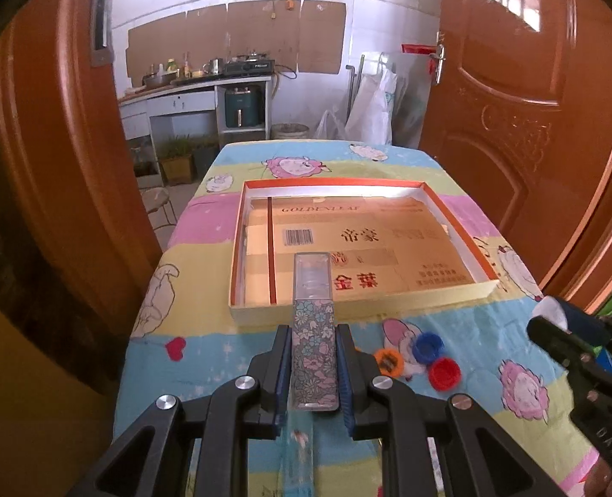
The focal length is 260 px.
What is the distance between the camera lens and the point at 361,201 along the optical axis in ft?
1.303

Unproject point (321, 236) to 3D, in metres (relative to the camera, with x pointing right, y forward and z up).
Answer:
(0.019, 0.326, 0.015)

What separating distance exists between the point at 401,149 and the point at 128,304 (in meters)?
0.687

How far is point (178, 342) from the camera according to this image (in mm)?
214

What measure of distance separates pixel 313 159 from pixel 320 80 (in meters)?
1.660

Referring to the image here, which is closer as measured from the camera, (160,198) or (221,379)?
(221,379)

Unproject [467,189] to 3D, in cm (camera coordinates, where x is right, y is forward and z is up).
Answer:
(56.3, 77.3, 21.7)

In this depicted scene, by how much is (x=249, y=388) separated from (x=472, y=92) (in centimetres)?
100.8

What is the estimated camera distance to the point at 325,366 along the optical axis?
0.101 m

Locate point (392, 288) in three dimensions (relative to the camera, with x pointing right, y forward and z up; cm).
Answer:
(9.6, 27.5, -4.4)

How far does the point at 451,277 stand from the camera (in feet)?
0.943

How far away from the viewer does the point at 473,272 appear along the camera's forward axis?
11.46 inches

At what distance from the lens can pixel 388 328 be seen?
0.777 feet

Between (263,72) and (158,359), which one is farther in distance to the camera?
(263,72)

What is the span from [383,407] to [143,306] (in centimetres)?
26.4

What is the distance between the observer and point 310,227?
13.32 inches

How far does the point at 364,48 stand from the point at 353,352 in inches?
90.20

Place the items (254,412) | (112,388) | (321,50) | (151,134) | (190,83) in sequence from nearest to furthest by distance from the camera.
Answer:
(254,412) < (112,388) < (190,83) < (151,134) < (321,50)

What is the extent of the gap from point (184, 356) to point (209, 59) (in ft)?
7.202

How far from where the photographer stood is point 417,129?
141.4 cm

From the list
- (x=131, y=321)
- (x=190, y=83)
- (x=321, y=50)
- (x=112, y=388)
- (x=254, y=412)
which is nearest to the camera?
(x=254, y=412)

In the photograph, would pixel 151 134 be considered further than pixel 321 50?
No

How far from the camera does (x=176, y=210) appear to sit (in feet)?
4.997
